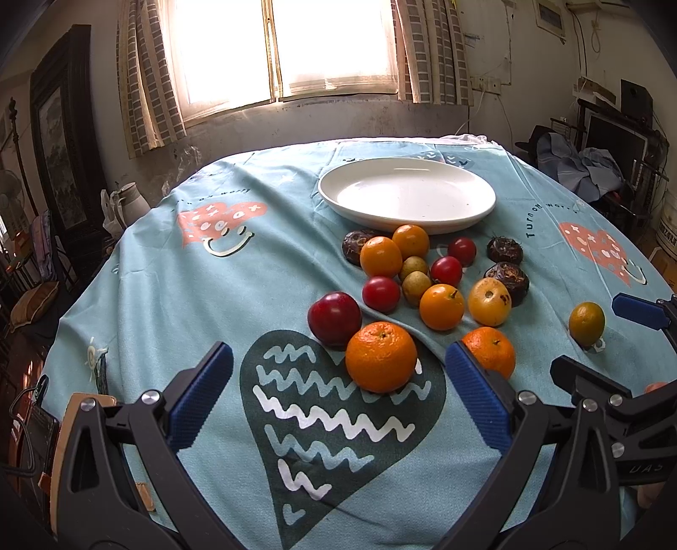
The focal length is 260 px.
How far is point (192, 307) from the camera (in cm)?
22.7
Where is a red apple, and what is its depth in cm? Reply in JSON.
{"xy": [334, 317], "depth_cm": 17.7}
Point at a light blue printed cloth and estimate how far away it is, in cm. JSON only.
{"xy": [301, 461], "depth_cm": 12.0}
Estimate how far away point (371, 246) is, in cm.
22.6
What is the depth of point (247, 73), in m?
0.858
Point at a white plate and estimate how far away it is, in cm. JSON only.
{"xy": [379, 193], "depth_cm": 37.8}
